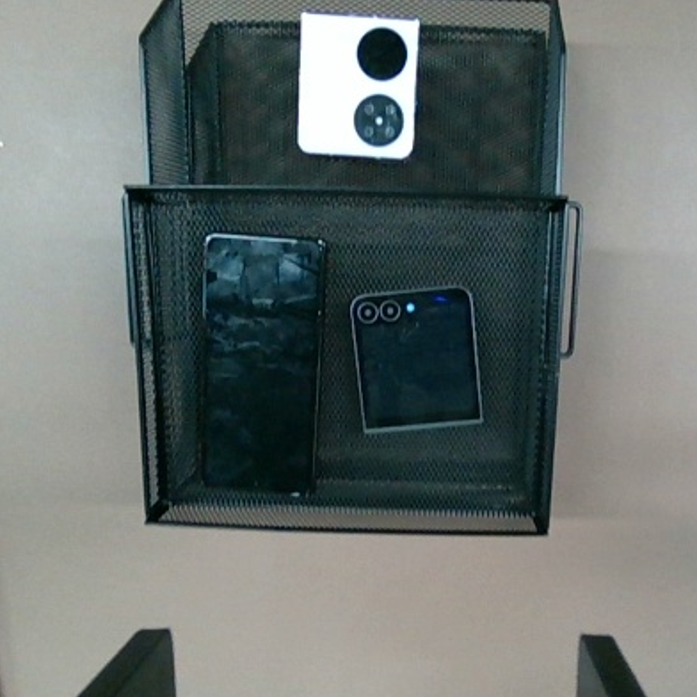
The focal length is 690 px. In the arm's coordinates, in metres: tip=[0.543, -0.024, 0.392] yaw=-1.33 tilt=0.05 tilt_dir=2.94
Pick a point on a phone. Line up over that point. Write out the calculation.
Phone: at (264, 299)
Spot straight below the gripper: (413, 434)
Error right in the image ≈ -0.086 m
Error up in the image ≈ 0.081 m
Image right, in the arm's axes = (cos(yaw), sin(yaw)) = (cos(-1.33), sin(-1.33)) = (0.238, -0.971)
Image up, in the arm's axes = (-sin(yaw), cos(yaw)) = (0.971, 0.238)
Move = error right × image right + error up × image up = -0.086 × (0.238, -0.971) + 0.081 × (0.971, 0.238) = (0.058, 0.103) m
Target = tip + move = (0.543, -0.024) + (0.058, 0.103) = (0.601, 0.079) m
Length of the move = √(0.058² + 0.103²) = 0.118 m
Lined up already (within 0.02 m)? 0.118 ≥ 0.02, so no
